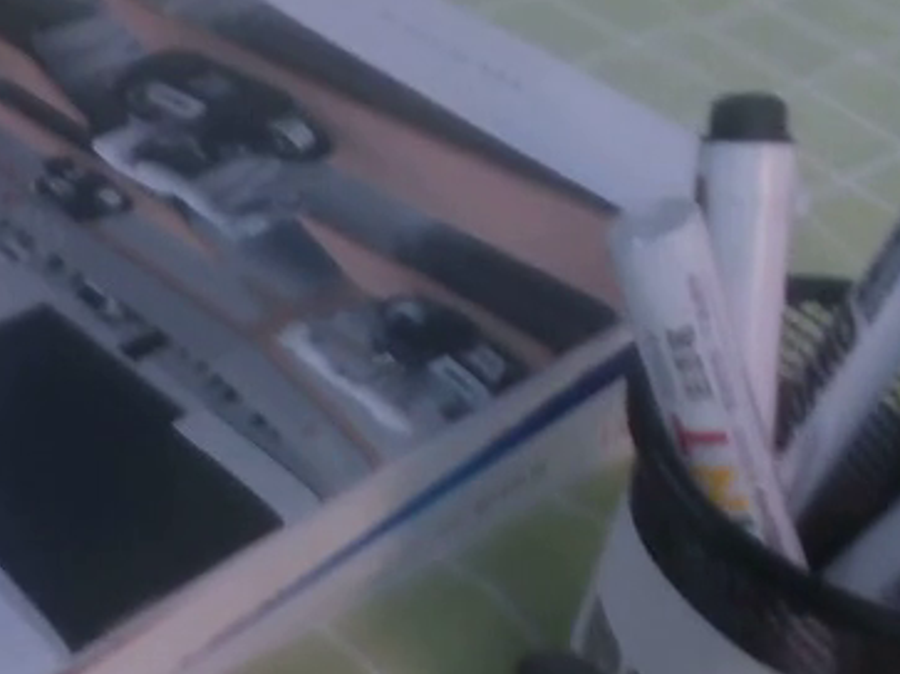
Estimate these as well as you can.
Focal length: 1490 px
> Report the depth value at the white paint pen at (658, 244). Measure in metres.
0.223m.
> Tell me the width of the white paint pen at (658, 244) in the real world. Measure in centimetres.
1.4cm.
